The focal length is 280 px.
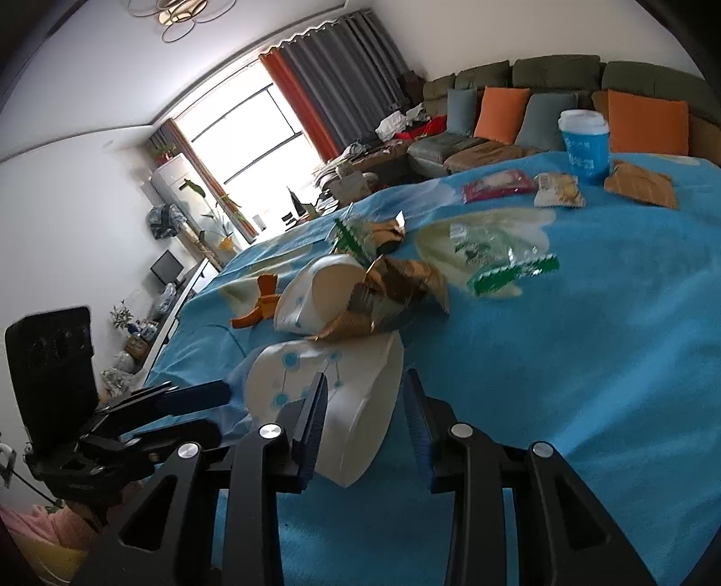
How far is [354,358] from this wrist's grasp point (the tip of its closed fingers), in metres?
0.019

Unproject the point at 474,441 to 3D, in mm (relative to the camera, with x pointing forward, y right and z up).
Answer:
(70, 33, -38)

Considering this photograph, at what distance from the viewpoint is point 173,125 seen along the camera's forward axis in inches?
94.52

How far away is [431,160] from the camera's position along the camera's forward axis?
1.643m

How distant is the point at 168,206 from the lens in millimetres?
2495

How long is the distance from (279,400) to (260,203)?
4.239 m

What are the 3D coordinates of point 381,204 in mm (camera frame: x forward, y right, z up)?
(354, 24, 144)

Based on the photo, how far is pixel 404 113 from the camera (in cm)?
264.1

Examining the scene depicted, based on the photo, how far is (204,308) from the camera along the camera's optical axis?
0.399m

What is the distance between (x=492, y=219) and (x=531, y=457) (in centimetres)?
21.7

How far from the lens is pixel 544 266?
0.140 meters

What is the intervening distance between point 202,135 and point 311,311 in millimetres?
4317

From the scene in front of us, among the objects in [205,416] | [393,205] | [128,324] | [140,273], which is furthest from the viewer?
[140,273]

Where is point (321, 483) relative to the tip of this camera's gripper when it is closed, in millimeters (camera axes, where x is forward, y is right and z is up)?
(1, -24, -58)

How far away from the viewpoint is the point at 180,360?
31.3 centimetres

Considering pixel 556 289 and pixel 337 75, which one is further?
pixel 337 75

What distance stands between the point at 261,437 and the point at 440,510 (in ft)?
0.277

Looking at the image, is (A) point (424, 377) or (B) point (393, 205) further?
(B) point (393, 205)

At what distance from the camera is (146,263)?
2.177m

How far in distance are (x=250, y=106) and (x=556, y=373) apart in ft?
14.029

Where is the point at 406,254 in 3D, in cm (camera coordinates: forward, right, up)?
(24.6, 3.9, 5.3)

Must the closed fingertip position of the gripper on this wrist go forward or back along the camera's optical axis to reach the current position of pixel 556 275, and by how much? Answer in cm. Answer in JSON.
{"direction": "forward", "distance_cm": 2.1}

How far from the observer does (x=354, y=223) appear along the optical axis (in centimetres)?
25.8

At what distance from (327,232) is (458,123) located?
6.401 feet

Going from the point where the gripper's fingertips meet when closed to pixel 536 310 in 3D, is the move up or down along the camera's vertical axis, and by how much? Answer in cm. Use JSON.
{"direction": "up", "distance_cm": 3.7}

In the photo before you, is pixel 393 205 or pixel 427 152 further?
pixel 427 152

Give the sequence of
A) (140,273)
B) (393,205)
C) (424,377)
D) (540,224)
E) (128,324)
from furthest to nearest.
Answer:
(140,273), (128,324), (393,205), (540,224), (424,377)
